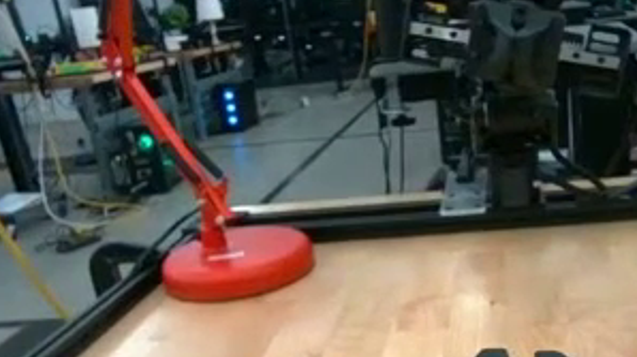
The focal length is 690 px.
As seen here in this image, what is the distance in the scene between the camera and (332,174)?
348.7 centimetres

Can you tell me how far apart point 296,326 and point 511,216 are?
0.922 ft

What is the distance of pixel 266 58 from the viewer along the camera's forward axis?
4.850 m

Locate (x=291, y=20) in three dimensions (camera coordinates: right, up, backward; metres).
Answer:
(-0.146, 1.008, -4.752)

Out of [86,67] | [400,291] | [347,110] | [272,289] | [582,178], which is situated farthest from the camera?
[347,110]

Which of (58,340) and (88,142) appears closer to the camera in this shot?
(58,340)

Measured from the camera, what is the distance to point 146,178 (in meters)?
4.692

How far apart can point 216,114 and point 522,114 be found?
411.4cm

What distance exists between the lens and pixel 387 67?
3.510ft

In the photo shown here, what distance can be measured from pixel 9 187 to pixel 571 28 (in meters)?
4.255

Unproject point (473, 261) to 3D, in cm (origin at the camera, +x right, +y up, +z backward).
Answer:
(14.7, -7.9, -64.5)

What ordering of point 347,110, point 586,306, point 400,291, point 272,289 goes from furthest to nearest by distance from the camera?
point 347,110 > point 272,289 > point 400,291 > point 586,306

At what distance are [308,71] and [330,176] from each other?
1524 millimetres

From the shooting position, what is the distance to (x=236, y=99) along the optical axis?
4725 mm

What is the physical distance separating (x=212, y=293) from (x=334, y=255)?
140mm

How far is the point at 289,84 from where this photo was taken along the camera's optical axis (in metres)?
4.850

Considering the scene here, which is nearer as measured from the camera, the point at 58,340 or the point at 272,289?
the point at 58,340

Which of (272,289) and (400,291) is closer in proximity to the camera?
(400,291)

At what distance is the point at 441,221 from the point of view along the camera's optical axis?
741 millimetres

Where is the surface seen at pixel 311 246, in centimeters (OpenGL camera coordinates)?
(-0.6, -7.0, -71.0)

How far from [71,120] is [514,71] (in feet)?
15.329

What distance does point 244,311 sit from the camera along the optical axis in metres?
0.621

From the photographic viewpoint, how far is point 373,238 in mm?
758
